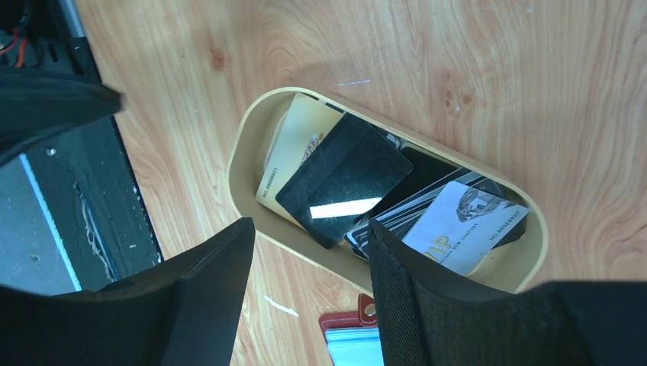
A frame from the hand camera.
**Question:** What's the overall length of the dark card at (355,167)?
A. 0.178 m
B. 0.038 m
C. 0.083 m
**Answer:** C

**Question:** check: width of the dark card at (355,167) < 0.08 m?
A. No
B. Yes
**Answer:** B

**Question:** Quick one: depth of the dark card at (355,167)?
A. 0.211 m
B. 2.173 m
C. 0.459 m
D. 0.998 m
**Answer:** A

